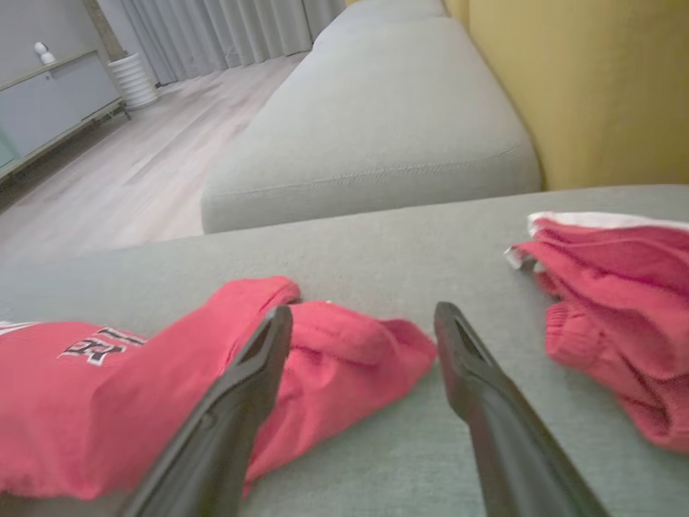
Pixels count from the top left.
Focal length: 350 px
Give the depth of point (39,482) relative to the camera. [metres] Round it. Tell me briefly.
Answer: From the viewpoint of this photo, point (39,482) is 0.16m away.
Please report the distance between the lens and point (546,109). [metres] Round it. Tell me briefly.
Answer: Point (546,109) sits 0.50m from the camera.
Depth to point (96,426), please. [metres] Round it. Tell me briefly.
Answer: The camera is separated from point (96,426) by 0.16m.
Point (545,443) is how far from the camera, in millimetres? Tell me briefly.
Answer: Measured from the camera, point (545,443) is 61mm away.
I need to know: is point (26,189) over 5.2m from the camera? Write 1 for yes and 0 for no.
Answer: 0
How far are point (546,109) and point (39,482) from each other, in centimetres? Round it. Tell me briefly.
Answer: The real-world distance between point (546,109) and point (39,482) is approximately 64cm.
